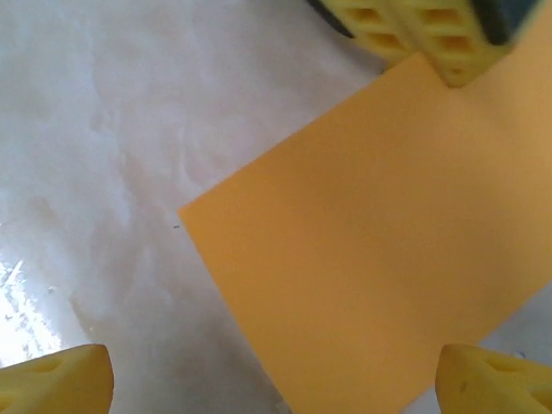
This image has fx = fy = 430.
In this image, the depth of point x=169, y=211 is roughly 0.14 m.
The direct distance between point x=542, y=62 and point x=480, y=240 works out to 0.07 m.
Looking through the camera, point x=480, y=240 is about 0.13 m away.
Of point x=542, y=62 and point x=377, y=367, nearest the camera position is point x=377, y=367.
